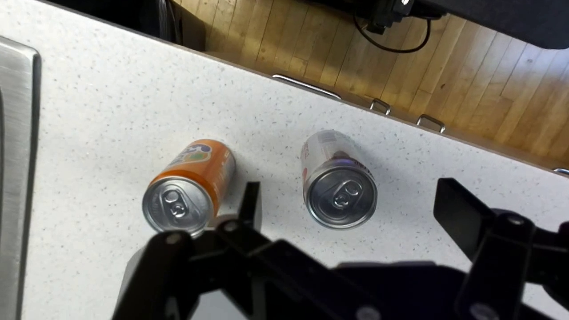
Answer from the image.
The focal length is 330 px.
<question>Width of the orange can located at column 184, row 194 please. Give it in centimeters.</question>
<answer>5 cm</answer>
